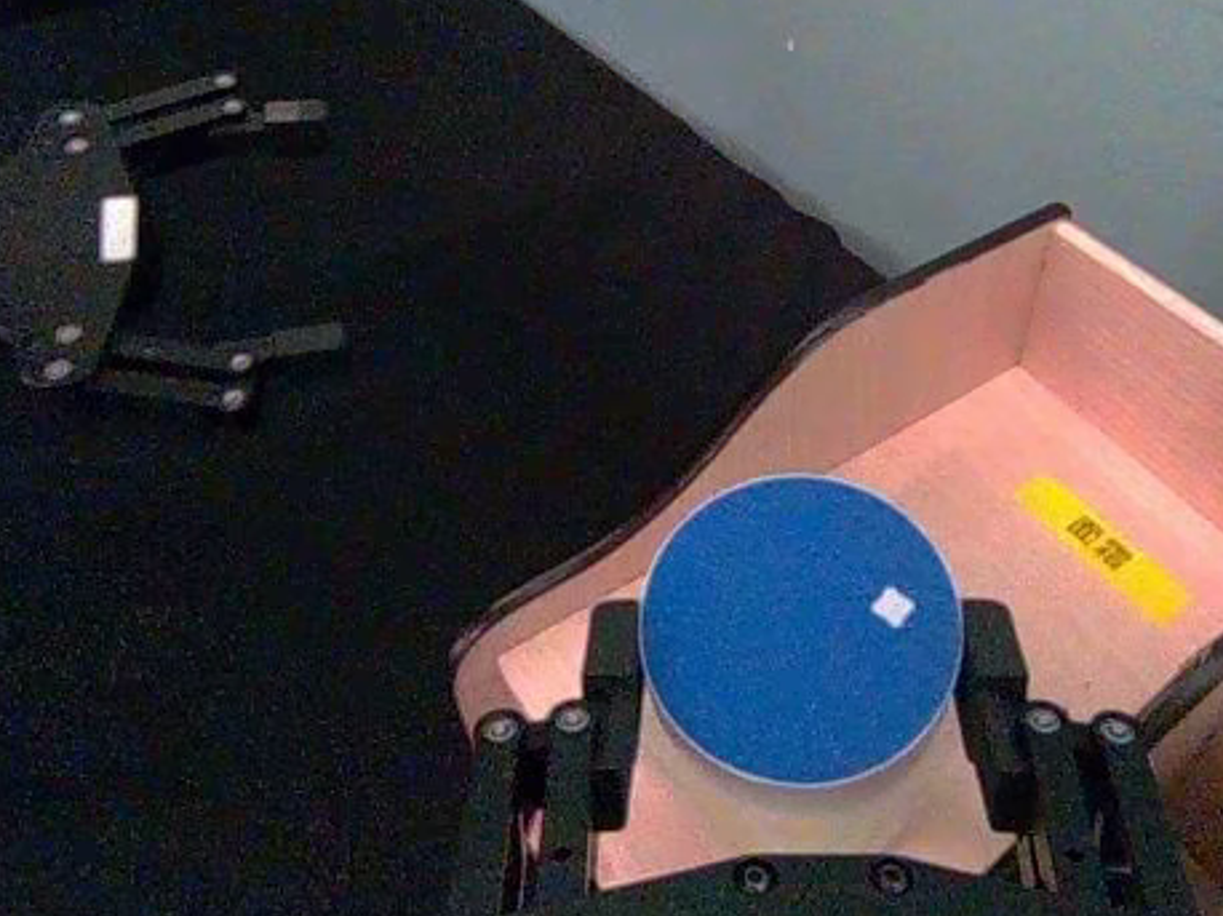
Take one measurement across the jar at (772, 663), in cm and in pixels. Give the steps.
True span ≈ 4.5 cm
Opposite edges: (644, 663), (959, 663)
Apparent span = 959 − 644 = 315 px
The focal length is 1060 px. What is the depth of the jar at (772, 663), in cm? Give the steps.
Distance from the camera = focal length × true span ÷ apparent span = 1060 × 4.5 ÷ 315 = 15.1 cm
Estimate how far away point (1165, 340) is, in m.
0.26
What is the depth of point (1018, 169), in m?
0.40
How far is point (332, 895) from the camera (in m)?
0.28
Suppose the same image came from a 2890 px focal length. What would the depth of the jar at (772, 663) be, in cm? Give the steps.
Distance from the camera = focal length × true span ÷ apparent span = 2890 × 4.5 ÷ 315 = 41.3 cm
